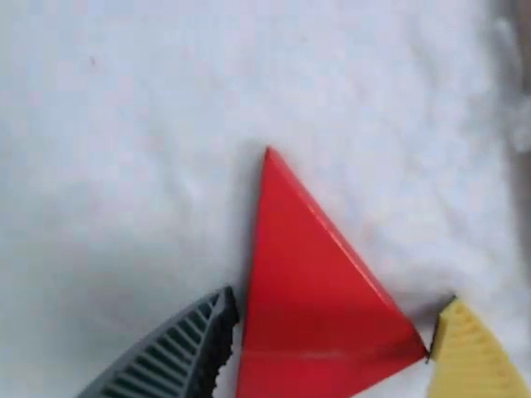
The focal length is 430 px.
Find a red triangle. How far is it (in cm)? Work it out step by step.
Location: (327, 335)
Edges: (247, 300), (407, 318)
Span in the image = sqrt((407 - 247)**2 + (318 - 300)**2) = 161 px
Real span ~ 4.2 cm
Distance = focal length * real span / span in the image = 430 * 4.2 / 161 = 11.2 cm
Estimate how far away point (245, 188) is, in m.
0.11
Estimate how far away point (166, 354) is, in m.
0.10
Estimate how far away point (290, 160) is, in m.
0.10
